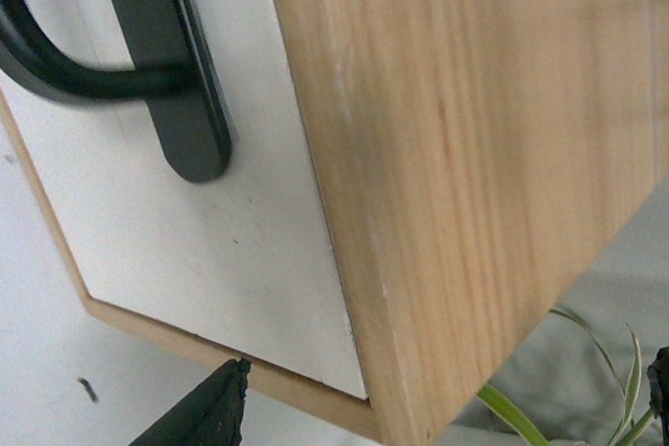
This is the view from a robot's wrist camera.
can u tell if the handle located at x=172, y=73 is left or right of gripper
[A] left [B] right
[A]

Give me the side offset to the drawer located at x=451, y=115, measured from the fingertips.
Right: 0.6 cm

Going 1 cm along the direction the fingers point: short of the handle located at x=172, y=73 still?
[A] No [B] Yes
[B]

What's the image-vertical offset of the handle located at x=172, y=73 from the gripper's line in the wrist camera?
[A] down: 5.1 cm [B] up: 5.1 cm
[B]

In the wrist-mounted camera's picture, how far above or below the tool's aim does the drawer located at x=451, y=115 appear?
[A] up: 4.2 cm [B] down: 4.2 cm
[A]

